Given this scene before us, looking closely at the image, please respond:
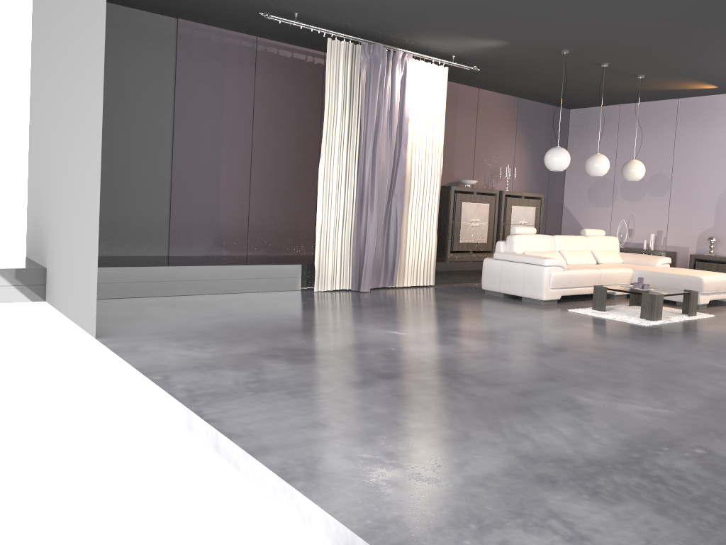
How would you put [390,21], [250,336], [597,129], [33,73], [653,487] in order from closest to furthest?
1. [653,487]
2. [250,336]
3. [33,73]
4. [390,21]
5. [597,129]

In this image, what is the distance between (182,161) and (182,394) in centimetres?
456

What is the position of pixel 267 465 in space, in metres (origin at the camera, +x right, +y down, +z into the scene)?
(-0.36, 0.85, 2.39)

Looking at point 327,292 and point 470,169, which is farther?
point 470,169

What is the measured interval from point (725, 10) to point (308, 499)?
19.5 ft

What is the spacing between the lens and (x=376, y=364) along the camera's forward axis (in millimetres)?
4021

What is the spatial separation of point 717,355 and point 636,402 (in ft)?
6.11

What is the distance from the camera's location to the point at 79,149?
469 centimetres

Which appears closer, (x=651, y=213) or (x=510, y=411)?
(x=510, y=411)

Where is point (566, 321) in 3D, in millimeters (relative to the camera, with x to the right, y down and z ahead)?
(1975, 774, 6107)

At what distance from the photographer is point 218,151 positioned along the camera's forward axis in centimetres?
752

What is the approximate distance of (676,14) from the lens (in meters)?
6.02

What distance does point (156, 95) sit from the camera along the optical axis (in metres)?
7.04

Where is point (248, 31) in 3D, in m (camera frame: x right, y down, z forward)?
(-1.37, -2.50, 7.50)

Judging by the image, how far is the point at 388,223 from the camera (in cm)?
764

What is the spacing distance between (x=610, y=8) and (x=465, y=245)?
4413 millimetres

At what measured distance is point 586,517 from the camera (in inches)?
83.5

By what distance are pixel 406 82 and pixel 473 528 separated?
6.18 metres

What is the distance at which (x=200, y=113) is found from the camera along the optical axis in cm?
735

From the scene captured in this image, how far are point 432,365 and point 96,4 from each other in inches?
133

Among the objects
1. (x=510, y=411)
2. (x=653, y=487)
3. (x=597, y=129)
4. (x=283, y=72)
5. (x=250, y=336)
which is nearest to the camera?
(x=653, y=487)

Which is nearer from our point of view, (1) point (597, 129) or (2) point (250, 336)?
(2) point (250, 336)

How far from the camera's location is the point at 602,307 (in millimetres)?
6769
